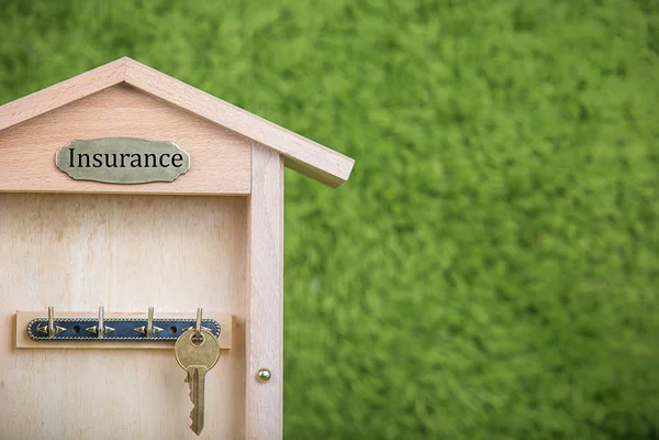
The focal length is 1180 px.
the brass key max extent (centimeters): 5.6
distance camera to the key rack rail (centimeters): 62.7
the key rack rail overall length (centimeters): 11.4
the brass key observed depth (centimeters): 61.1
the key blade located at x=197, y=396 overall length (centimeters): 3.5
